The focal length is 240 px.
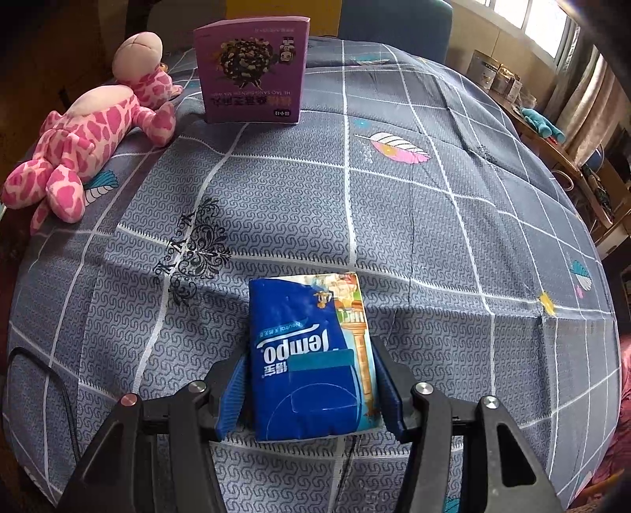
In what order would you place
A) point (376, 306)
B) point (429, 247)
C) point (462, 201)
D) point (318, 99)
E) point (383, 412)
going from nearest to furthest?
point (383, 412) < point (376, 306) < point (429, 247) < point (462, 201) < point (318, 99)

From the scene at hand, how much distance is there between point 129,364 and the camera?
9.5 cm

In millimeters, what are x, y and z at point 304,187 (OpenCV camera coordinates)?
(-4, -66, 172)

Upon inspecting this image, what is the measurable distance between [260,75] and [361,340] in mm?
230

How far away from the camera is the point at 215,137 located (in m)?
0.20

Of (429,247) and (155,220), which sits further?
(429,247)

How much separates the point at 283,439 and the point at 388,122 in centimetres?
31.4

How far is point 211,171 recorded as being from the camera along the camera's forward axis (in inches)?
6.56

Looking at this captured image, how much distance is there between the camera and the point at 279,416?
8.1cm

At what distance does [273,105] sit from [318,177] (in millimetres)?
102

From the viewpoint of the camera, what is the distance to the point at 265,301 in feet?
0.34

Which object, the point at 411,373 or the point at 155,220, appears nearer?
the point at 411,373

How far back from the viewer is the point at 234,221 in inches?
5.85

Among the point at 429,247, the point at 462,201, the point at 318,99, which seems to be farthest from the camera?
the point at 318,99

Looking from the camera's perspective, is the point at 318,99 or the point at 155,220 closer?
the point at 155,220

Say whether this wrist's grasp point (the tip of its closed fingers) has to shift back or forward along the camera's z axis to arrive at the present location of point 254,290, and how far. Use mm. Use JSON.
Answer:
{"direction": "back", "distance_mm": 21}

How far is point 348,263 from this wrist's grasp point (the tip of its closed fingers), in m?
0.05

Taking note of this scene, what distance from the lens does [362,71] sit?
0.31 m

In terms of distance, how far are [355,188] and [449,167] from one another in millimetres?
129

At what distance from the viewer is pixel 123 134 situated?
18.0 cm

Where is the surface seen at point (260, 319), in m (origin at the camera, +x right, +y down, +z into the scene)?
(-0.021, 0.019, 0.101)

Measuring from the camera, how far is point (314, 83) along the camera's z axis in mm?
300

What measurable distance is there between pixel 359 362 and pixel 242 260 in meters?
0.09

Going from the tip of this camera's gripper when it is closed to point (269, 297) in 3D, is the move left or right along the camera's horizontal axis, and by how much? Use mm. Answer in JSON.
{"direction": "left", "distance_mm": 19}

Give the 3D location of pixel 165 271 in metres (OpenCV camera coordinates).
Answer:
(-0.084, -0.002, 0.124)

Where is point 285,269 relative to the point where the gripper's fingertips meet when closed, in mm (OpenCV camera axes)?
(-15, -40, 8)

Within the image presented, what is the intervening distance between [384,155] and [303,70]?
11.3 centimetres
